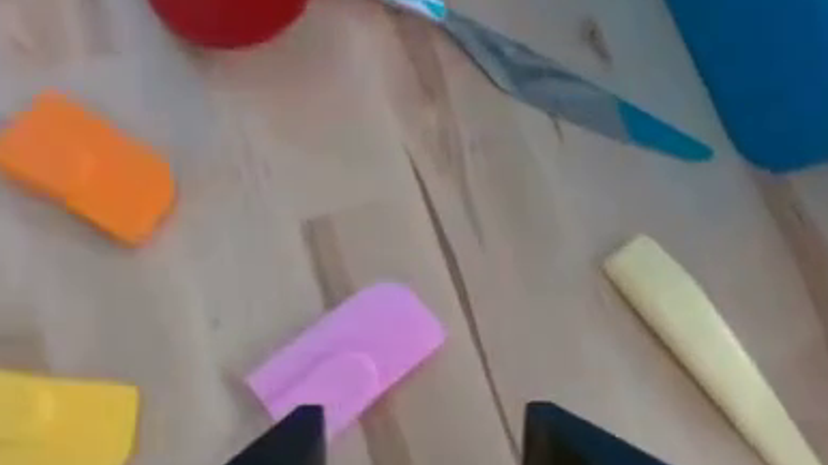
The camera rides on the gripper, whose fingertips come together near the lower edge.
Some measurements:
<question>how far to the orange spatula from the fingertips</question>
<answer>around 17.4 cm</answer>
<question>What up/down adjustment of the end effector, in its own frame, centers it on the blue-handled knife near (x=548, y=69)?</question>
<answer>5.2 cm up</answer>
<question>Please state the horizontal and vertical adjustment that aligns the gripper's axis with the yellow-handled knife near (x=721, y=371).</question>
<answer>10.1 cm right, 3.8 cm down</answer>
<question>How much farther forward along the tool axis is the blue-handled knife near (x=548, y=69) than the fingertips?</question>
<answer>around 17.9 cm</answer>
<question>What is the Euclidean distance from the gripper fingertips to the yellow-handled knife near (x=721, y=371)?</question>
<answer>around 15.2 cm</answer>
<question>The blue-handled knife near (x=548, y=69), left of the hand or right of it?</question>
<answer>right</answer>
